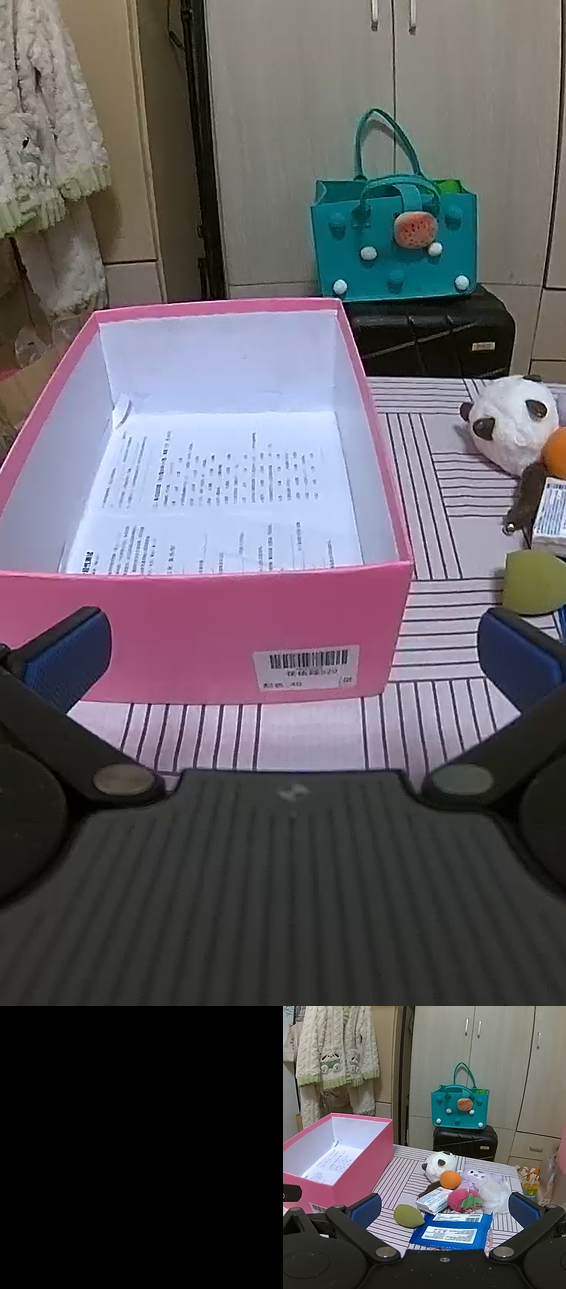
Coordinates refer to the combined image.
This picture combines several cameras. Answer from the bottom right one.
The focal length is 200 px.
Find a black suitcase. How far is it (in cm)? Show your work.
Position in the image: (465, 1142)
Opposite edges: (433, 1133), (497, 1144)
Size in pixels = √((497 − 433)² + (1144 − 1133)²) = 65 px
True size ≈ 35.6 cm
Depth = focal length × true size ÷ size in pixels = 200 × 35.6 ÷ 65 = 109.5 cm
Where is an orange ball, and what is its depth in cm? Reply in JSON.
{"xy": [450, 1180], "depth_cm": 41.6}
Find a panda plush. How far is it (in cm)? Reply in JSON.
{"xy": [439, 1164], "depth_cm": 43.5}
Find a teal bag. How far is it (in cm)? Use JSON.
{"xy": [460, 1109], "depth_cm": 101.3}
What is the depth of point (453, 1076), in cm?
112.7
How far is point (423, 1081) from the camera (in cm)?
116.5
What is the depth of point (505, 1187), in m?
0.39
